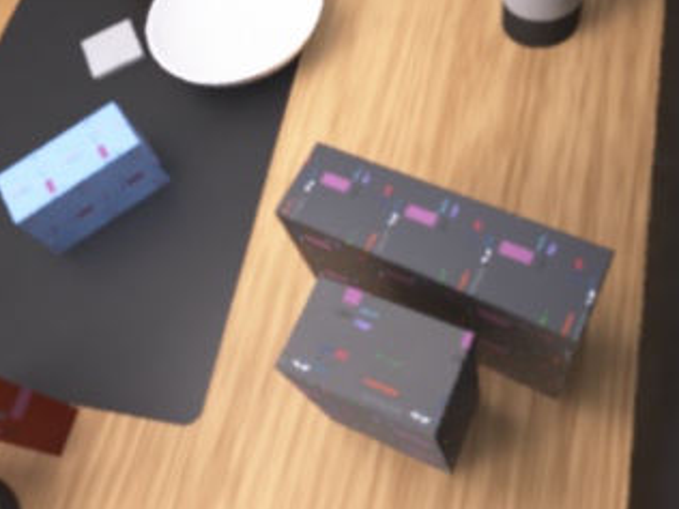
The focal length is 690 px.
Query: From the camera's point of view, is the surface at (430,260) more than 24 cm away? (Y/N)
Result: Y.
Query: Using depth, how far is the surface at (5,417) from the box at (450,260)? Tell me briefly.
Result: From the surface at (5,417) to the box at (450,260) it is 34.5 cm.
Query: Would you say the box at (450,260) sits under 60 cm away from the camera? (Y/N)
Result: Y.
